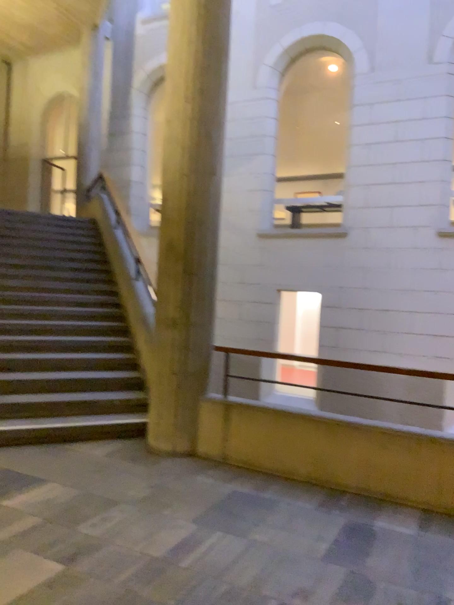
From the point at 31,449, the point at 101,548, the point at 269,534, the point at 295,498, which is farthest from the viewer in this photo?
the point at 31,449

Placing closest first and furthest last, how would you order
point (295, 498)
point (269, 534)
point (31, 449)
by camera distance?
point (269, 534) → point (295, 498) → point (31, 449)

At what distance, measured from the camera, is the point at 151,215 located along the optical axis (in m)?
4.37

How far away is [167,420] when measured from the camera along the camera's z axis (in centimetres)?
425

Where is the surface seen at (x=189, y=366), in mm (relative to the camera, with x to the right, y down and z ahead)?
(-312, 596, 4270)

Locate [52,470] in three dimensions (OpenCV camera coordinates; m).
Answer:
(-1.27, 1.28, 3.69)

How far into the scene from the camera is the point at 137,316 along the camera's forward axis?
458 centimetres

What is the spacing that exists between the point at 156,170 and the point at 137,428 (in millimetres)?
2348

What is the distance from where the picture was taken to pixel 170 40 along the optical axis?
4211mm

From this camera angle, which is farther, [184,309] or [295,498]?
[184,309]

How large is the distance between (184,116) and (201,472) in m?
2.87

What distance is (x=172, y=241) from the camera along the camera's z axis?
4199mm

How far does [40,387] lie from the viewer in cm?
483

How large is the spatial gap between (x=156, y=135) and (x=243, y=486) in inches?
115

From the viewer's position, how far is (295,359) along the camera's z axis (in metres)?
4.02

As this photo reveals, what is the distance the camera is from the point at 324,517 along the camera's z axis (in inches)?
125

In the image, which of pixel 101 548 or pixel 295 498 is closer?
pixel 101 548

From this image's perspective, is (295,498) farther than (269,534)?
Yes

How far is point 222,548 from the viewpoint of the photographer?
2.74m

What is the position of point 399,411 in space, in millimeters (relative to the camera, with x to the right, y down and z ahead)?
(1270, 845, 3695)

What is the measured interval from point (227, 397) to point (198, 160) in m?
2.01

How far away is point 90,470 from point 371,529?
6.58ft

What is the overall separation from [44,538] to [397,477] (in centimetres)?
231
